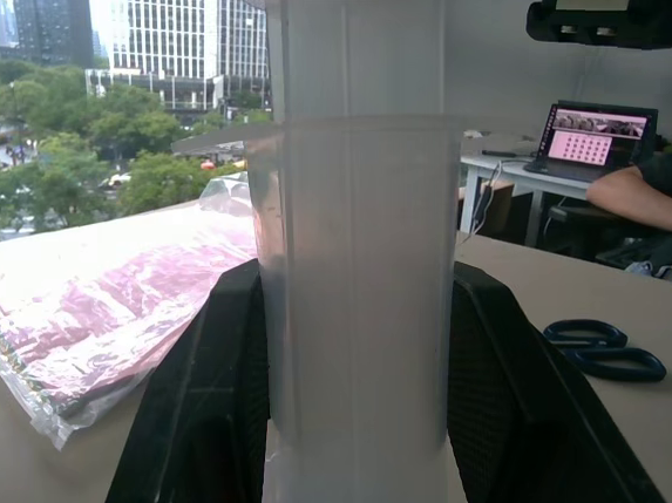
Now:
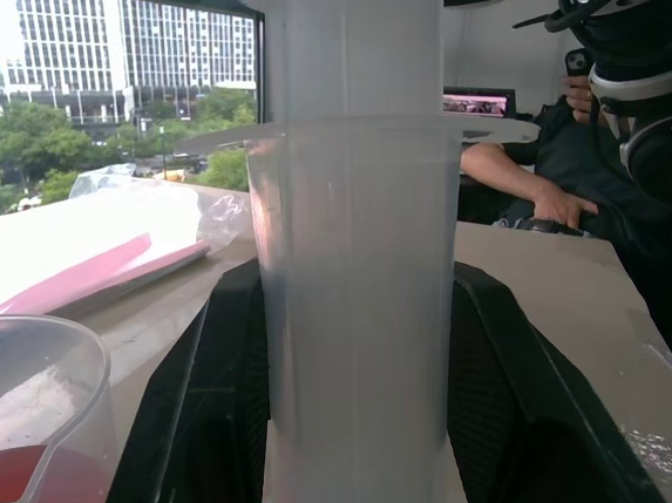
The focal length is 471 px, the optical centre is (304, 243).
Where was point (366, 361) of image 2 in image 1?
moved
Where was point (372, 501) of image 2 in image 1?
moved
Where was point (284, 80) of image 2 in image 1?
moved
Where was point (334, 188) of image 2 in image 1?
moved
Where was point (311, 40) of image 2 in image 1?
moved
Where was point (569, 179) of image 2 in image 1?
out of view
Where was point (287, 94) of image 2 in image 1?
moved
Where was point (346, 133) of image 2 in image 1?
moved
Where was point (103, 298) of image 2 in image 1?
hidden
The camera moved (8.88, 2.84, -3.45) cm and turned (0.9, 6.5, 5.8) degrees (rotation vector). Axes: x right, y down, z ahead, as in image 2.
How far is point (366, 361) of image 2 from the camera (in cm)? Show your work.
In image 1: it moved, so can't triangulate
Depth by eye ≈ 7.7 cm
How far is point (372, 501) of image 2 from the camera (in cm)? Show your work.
In image 1: it moved, so can't triangulate
Depth by eye ≈ 8.3 cm
